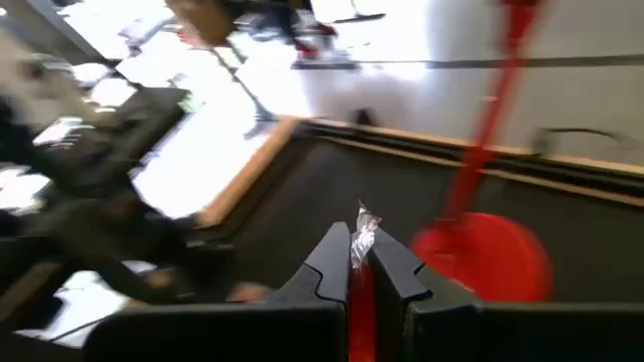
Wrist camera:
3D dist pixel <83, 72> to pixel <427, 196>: 52.8 inches.
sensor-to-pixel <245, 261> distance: 23.5 inches.
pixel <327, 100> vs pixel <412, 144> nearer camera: Pixel <412, 144>.
